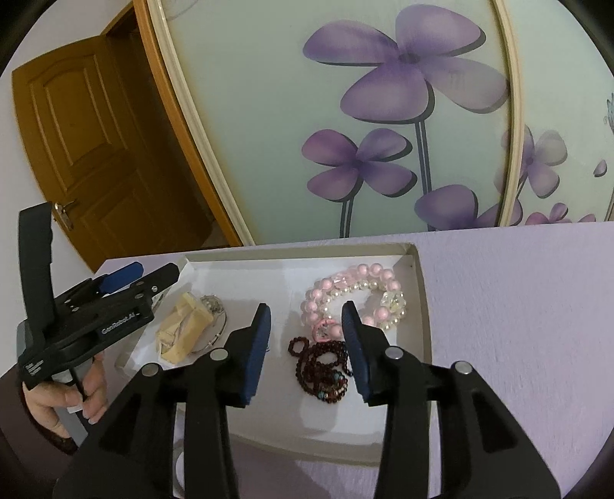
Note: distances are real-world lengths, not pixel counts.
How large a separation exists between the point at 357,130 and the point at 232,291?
1.433 feet

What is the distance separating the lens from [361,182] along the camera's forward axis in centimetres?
56.8

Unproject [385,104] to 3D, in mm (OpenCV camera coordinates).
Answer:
(171, -315, 424)

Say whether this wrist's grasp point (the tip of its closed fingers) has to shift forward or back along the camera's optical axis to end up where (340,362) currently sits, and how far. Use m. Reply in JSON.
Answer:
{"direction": "forward", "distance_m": 0.032}

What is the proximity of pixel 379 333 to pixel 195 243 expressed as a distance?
77.64 inches

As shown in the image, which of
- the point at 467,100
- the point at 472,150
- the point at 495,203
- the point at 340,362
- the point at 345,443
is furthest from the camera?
the point at 495,203

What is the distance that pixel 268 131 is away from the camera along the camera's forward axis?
51.9 cm

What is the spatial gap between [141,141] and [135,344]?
1.613 metres

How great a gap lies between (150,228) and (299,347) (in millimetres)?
1561

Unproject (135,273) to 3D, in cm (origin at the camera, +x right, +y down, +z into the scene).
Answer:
(-18.7, 2.7, 20.8)

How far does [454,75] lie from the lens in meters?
0.329

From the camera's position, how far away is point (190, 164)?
1.901 feet

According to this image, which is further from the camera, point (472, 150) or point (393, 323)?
point (472, 150)

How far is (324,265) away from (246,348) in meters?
0.171

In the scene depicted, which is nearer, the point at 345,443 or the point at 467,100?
the point at 345,443

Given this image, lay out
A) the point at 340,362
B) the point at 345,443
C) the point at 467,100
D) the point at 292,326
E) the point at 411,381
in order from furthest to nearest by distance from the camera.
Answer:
the point at 467,100 > the point at 292,326 > the point at 340,362 > the point at 345,443 > the point at 411,381

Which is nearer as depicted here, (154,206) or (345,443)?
(345,443)

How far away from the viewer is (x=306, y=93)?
44.1 centimetres

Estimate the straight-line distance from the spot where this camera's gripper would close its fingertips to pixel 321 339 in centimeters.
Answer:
6.4

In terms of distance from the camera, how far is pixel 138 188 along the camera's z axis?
1.221 m

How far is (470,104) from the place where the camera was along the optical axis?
0.361 metres

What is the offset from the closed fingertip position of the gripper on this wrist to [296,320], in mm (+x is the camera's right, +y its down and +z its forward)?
(-10, 29, 81)

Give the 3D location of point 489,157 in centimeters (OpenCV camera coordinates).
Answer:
(46.1, -23.0, 42.9)

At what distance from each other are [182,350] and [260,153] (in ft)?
1.662

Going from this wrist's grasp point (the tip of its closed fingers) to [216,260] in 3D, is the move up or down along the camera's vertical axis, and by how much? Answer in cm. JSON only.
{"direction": "up", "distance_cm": 2.2}

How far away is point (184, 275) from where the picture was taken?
0.298 meters

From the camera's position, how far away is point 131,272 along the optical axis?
203mm
